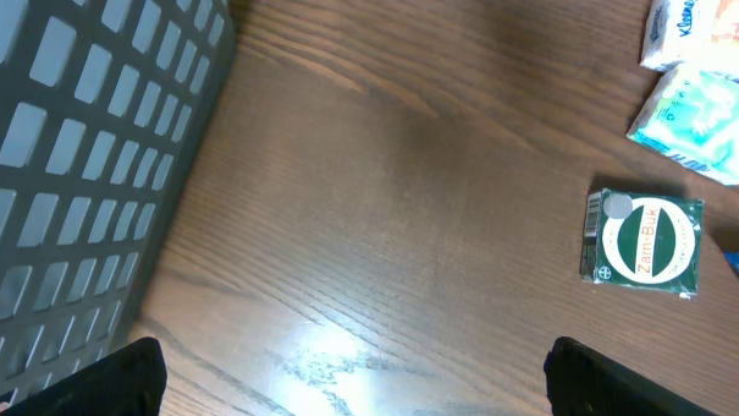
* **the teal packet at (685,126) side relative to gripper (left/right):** right
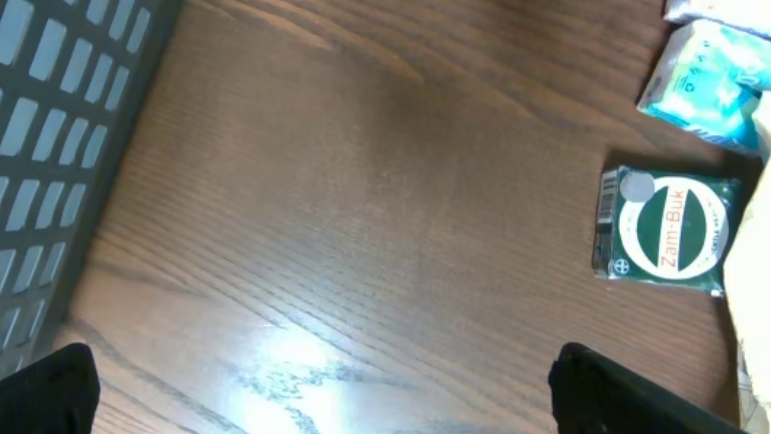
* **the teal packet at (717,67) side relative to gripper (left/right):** right
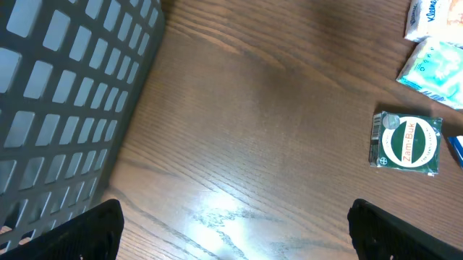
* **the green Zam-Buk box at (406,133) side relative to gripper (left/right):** right
